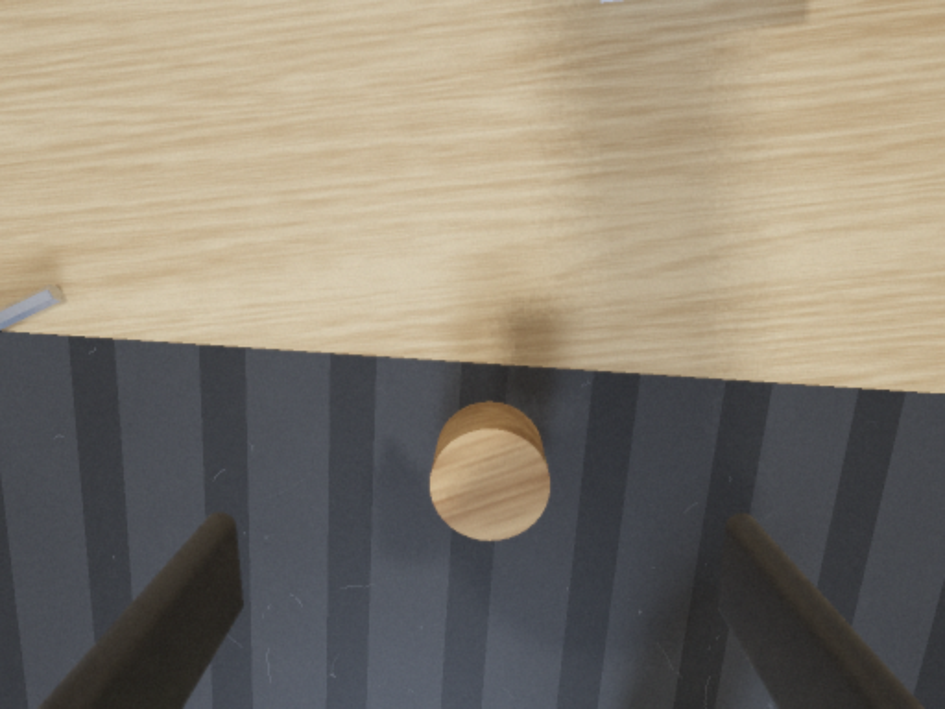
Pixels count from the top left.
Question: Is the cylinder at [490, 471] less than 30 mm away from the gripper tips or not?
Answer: Nope

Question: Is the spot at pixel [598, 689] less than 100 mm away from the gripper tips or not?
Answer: Nope

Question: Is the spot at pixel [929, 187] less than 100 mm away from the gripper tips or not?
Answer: Nope

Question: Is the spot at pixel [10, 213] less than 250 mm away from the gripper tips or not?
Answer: Yep

